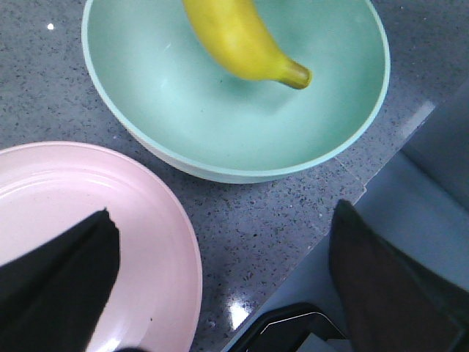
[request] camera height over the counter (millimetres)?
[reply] The camera is at 271mm.
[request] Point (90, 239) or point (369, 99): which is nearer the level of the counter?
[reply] Point (369, 99) is lower.
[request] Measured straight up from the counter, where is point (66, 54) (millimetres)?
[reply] Its height is 0mm.
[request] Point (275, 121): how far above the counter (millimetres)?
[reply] Its height is 22mm.
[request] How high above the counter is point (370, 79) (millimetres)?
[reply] Its height is 83mm.
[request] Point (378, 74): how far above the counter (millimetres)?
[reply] It's 89mm up.
